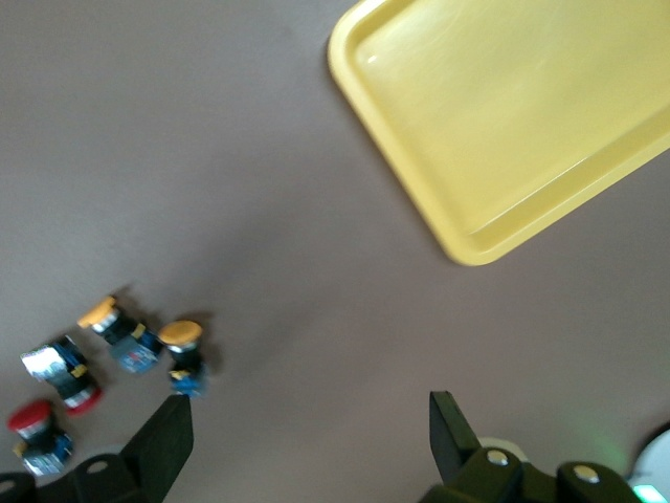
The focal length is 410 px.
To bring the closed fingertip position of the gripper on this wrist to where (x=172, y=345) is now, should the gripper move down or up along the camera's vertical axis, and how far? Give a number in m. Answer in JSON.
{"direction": "down", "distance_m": 0.032}

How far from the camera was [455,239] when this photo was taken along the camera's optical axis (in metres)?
0.393

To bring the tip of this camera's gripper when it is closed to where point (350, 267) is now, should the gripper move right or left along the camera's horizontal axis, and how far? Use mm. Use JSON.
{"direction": "right", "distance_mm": 24}

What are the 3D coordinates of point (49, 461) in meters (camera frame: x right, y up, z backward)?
(-0.312, -0.226, -0.436)

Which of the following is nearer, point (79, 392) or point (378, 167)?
point (378, 167)

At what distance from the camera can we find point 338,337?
1.481 feet

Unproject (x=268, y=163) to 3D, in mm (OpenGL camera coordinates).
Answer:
(-65, 84, -382)

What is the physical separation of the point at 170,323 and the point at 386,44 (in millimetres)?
348

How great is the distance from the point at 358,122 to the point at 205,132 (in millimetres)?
140

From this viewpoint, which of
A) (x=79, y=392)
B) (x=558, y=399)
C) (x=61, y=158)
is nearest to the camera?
(x=61, y=158)

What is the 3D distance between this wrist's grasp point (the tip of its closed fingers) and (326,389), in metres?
0.325

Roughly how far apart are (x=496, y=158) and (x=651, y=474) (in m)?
0.482

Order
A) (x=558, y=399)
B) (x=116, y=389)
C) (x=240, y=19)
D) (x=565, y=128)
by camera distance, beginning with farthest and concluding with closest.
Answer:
(x=558, y=399) → (x=116, y=389) → (x=565, y=128) → (x=240, y=19)

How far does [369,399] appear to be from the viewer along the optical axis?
1.586 feet

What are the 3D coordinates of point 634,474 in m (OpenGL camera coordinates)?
(0.414, -0.307, -0.559)

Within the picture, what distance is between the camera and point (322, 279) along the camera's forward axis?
42.6 cm

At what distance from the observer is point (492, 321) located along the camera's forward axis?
0.460 metres

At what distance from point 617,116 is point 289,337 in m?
0.401

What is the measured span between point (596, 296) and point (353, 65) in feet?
1.211

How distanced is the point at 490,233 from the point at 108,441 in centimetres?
49.6

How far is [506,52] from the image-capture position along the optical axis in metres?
0.364

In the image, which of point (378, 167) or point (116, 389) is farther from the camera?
point (116, 389)

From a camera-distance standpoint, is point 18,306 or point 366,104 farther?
point 18,306

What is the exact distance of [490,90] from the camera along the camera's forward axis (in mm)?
375

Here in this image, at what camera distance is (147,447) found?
115 millimetres

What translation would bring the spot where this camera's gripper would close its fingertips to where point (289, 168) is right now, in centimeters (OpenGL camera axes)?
(-3.5, 14.0, -22.1)

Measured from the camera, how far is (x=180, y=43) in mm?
342
